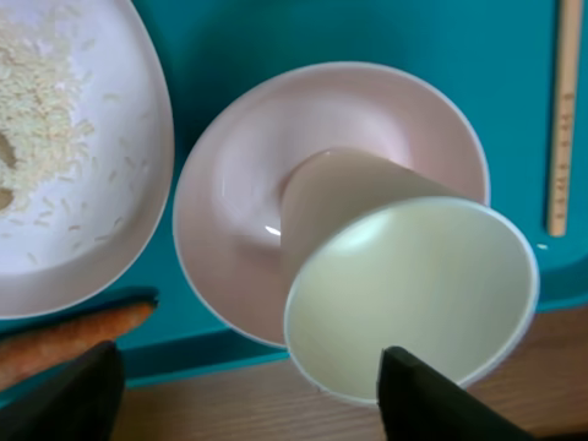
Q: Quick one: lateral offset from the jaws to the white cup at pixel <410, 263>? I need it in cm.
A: Best guess: 6.6 cm to the right.
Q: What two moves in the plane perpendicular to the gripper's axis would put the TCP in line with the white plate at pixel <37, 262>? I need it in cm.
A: You'd move 11.0 cm to the left and 3.6 cm down.
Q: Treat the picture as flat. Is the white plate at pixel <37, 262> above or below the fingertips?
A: In the picture, the white plate at pixel <37, 262> is above the fingertips.
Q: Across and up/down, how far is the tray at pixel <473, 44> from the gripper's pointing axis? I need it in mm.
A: The sideways and vertical offset from the gripper's axis to the tray at pixel <473, 44> is 95 mm to the right and 66 mm up.
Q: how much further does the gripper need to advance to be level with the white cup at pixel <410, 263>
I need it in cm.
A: That'd be 6.9 cm.
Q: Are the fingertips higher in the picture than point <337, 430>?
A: Yes.
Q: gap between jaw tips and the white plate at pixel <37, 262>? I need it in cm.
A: Distance is 15.4 cm.
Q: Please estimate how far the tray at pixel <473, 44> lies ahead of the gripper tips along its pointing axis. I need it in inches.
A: That'd be 4.5 in.
